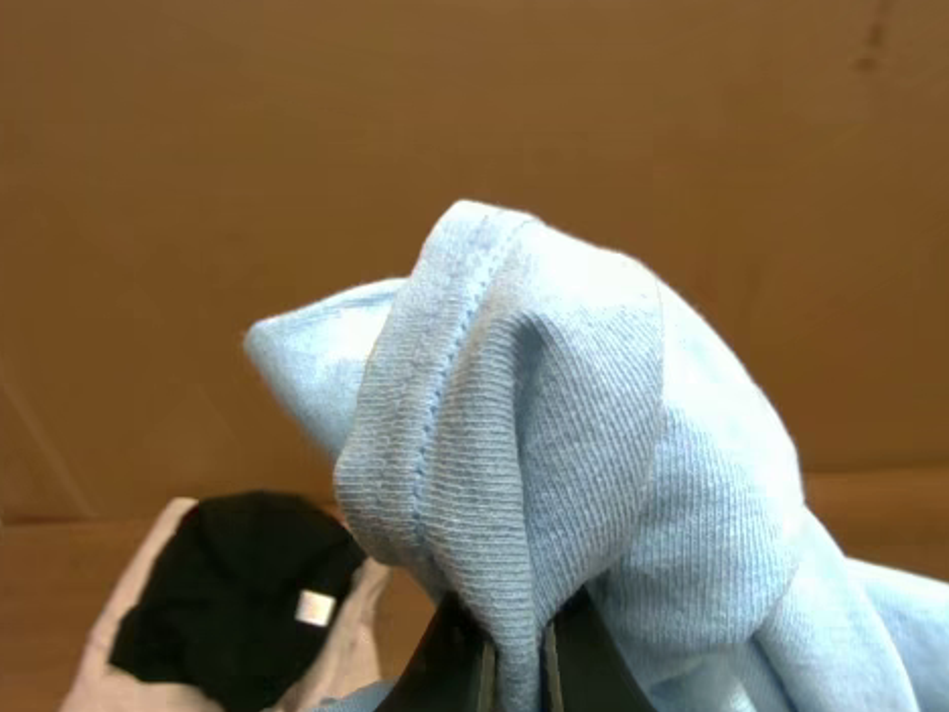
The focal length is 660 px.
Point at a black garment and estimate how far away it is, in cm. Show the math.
Position in the image: (213, 635)
Endpoints: (194, 685), (294, 497)
Apparent size = sqrt((294 - 194)^2 + (685 - 497)^2) = 213 px
True size ≈ 19.8 cm
Depth = focal length * true size / apparent size = 660 * 19.8 / 213 = 61.4 cm
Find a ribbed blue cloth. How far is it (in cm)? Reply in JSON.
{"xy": [534, 406], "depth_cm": 8.2}
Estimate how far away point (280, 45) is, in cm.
53.2
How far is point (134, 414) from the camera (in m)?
0.735
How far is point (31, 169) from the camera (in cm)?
56.5
